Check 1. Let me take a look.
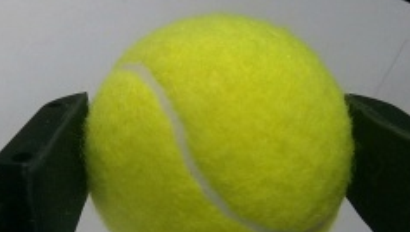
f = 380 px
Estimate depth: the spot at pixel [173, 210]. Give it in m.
around 0.082 m
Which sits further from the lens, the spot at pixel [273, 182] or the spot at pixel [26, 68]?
the spot at pixel [26, 68]
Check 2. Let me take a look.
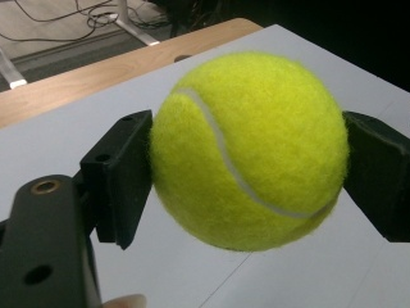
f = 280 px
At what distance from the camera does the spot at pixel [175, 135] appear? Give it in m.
around 0.088 m
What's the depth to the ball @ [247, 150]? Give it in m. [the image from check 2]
around 0.078 m
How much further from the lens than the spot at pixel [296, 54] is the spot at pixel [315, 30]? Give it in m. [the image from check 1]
around 0.247 m
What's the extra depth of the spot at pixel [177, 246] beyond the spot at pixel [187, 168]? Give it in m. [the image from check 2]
around 0.171 m
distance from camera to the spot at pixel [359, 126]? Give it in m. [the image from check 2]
around 0.092 m
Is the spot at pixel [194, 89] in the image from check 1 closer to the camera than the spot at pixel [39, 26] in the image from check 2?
yes
